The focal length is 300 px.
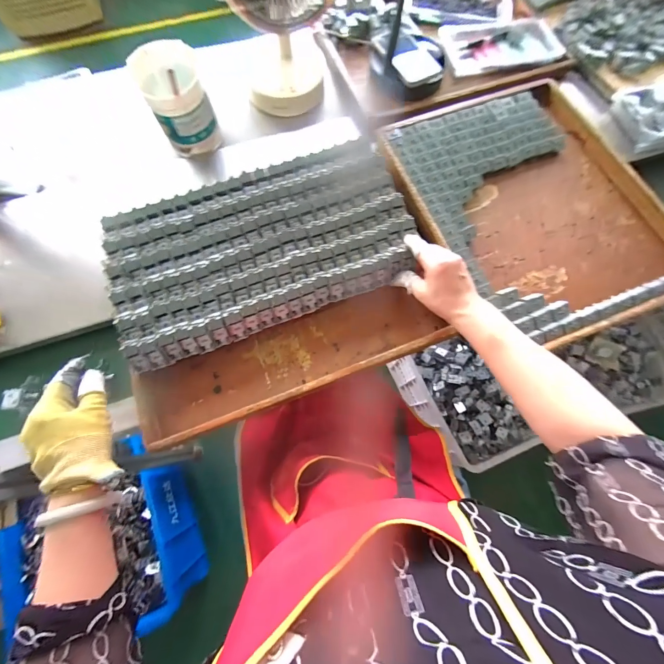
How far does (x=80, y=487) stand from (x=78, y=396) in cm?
10.4

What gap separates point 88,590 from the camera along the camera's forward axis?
0.30m

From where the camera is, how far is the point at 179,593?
89.1 centimetres

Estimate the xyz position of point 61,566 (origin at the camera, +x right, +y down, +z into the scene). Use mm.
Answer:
(-264, 229, 298)

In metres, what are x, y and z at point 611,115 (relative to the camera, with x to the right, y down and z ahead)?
(0.595, -0.460, 0.648)

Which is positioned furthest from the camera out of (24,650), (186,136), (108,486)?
(108,486)

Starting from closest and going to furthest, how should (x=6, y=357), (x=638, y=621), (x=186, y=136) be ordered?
(x=638, y=621)
(x=6, y=357)
(x=186, y=136)

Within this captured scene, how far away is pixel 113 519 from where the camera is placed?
2.971ft

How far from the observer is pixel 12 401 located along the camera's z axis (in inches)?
19.55

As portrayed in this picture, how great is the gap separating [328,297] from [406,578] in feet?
1.18

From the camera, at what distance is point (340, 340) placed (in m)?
0.49

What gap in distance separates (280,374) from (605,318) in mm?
512

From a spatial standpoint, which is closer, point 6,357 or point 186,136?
point 6,357

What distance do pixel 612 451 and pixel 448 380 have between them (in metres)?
0.67

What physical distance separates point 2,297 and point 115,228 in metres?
0.27

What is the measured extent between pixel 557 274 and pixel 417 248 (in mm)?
263

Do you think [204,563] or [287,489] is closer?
[287,489]

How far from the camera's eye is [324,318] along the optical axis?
0.51 meters

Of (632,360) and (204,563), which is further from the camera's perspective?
(204,563)

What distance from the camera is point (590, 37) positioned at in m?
0.69

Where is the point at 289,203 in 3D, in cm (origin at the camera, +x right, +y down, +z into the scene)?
(-7.2, -21.9, 51.9)

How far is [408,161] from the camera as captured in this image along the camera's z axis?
58.1 centimetres

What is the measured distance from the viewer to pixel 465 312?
0.40 metres
